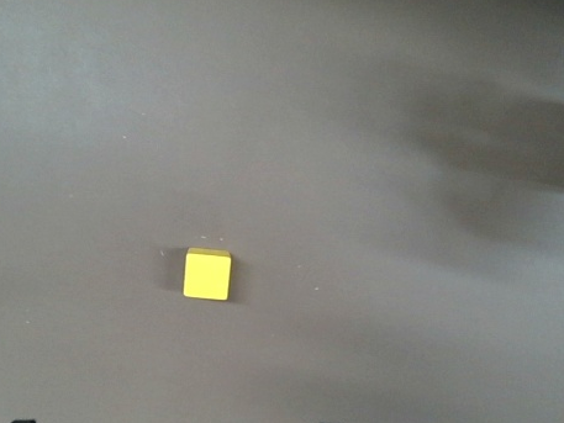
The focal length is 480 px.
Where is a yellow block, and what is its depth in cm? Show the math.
Position in the image: (206, 278)
Edge pixels: (205, 297), (209, 249)
Span in the image = √((209 - 205)² + (297 - 249)²) = 48 px
Actual span ≈ 5.5 cm
Depth = focal length × actual span / span in the image = 480 × 5.5 / 48 = 55.0 cm
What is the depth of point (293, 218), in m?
0.570
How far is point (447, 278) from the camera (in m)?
0.576
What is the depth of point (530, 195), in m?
0.556
